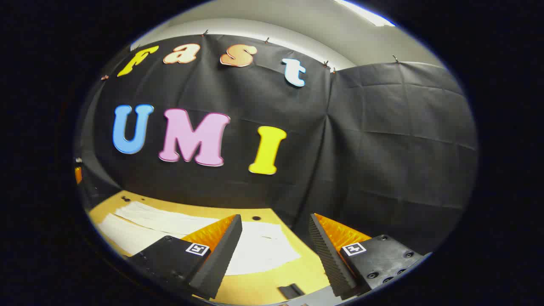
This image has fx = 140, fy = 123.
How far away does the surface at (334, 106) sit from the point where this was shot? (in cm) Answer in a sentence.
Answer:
The distance from the camera to the surface at (334, 106) is 82.8 cm.
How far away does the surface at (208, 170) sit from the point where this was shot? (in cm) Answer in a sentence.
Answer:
The distance from the camera to the surface at (208, 170) is 64.3 cm.
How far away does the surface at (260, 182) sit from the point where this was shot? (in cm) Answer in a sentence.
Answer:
The distance from the camera to the surface at (260, 182) is 76.7 cm.
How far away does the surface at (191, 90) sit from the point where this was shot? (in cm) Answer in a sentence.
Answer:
The distance from the camera to the surface at (191, 90) is 54.5 cm.
